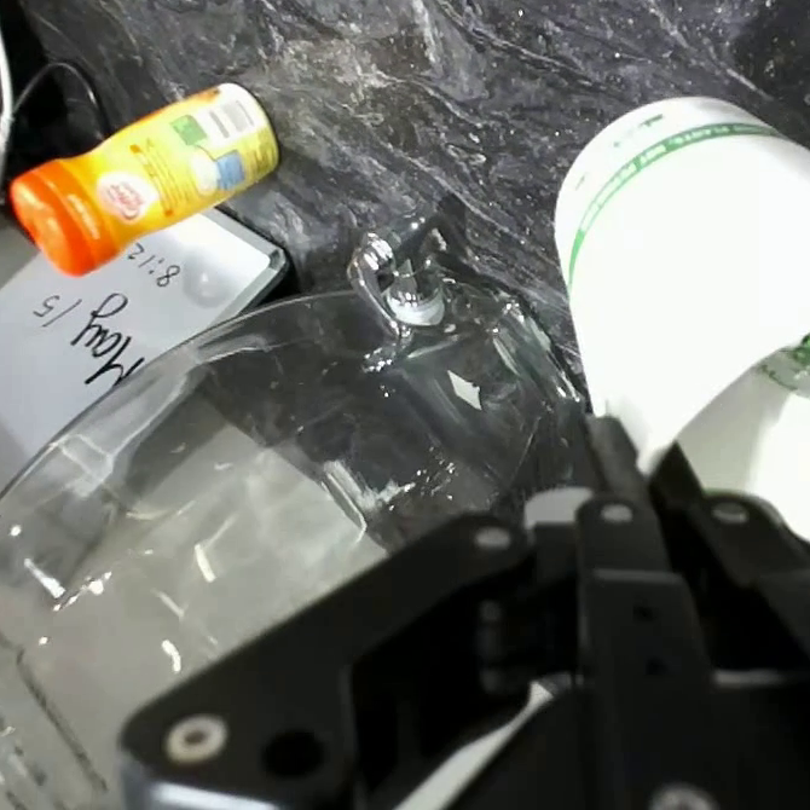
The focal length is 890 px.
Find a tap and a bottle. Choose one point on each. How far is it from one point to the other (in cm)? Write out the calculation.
Tap: pixel (408, 291), depth ~ 49.3 cm
Bottle: pixel (161, 175), depth ~ 59.6 cm
Difference in the image plane ~ 19.2 cm
Depth difference = 59.6 - 49.3 = 10.3 cm
Total distance = sqrt(difference in the image plane**2 + depth difference**2) = sqrt(19.2**2 + 10.3**2) = 21.8 cm
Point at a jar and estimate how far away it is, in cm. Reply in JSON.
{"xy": [161, 545], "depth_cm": 43.8}
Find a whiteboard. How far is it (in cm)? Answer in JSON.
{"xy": [27, 363], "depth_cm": 78.9}
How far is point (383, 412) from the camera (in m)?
0.50
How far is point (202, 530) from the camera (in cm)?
44.7
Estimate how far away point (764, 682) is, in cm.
9.6
